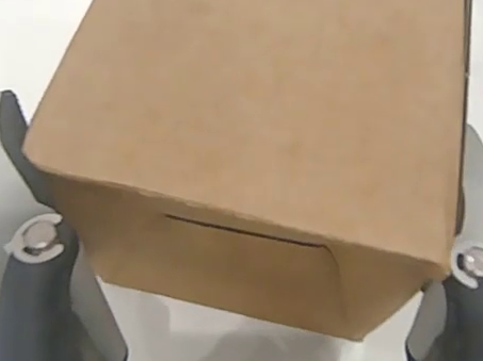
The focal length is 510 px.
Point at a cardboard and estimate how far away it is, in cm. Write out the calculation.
Position in the image: (248, 128)
Edges: (61, 60), (463, 134)
Span in the image = sqrt((463 - 61)**2 + (134 - 60)**2) = 409 px
Physical span ~ 8.0 cm
Distance = focal length * physical span / span in the image = 510 * 8.0 / 409 = 10.0 cm
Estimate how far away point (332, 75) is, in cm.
10.3
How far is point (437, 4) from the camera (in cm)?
11.5
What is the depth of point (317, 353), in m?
0.146
